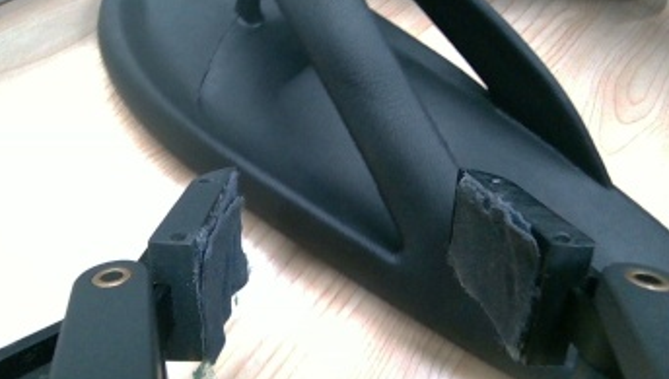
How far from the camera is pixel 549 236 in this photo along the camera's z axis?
74mm

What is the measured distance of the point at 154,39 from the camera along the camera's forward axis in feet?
0.53

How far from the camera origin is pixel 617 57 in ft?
0.89

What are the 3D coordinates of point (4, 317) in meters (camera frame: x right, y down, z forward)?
(-0.101, 0.039, 0.121)

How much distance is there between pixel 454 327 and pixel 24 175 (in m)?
0.16

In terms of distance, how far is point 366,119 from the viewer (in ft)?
0.43

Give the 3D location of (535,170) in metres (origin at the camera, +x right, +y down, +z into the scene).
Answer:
(0.080, -0.008, 0.175)

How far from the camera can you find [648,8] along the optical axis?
309 mm

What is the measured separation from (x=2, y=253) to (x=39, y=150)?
1.57 inches

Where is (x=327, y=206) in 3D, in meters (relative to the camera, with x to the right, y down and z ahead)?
(-0.002, 0.006, 0.140)

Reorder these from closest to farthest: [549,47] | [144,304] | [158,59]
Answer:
[144,304], [158,59], [549,47]

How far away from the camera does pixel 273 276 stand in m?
0.15

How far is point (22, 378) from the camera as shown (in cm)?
5.8

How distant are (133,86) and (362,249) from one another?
10.2 centimetres

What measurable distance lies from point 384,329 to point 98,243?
0.343ft

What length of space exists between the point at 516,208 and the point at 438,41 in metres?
0.17

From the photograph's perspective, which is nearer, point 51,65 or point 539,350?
point 539,350

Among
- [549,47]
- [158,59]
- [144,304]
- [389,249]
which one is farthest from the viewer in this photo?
[549,47]

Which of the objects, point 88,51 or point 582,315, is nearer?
point 582,315

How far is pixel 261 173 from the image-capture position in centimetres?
14.3

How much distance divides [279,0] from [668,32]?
0.965 feet

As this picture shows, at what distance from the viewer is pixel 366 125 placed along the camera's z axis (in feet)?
0.43
